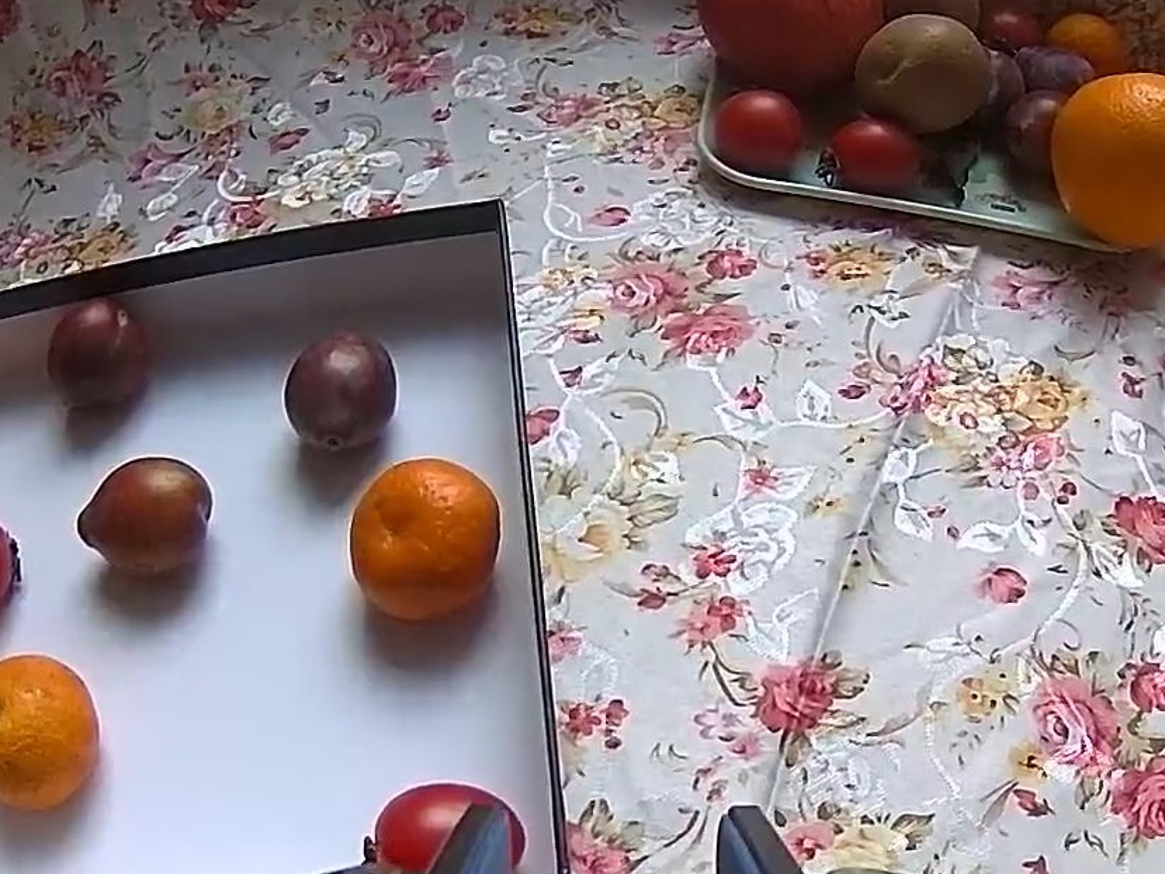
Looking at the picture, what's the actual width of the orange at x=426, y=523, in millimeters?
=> about 39 mm
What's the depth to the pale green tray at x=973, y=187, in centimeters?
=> about 37.3 cm
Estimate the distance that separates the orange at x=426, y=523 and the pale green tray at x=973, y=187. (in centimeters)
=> about 25.6 cm
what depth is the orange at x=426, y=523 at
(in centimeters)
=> about 26.5 cm
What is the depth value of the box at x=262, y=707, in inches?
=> about 10.8 in
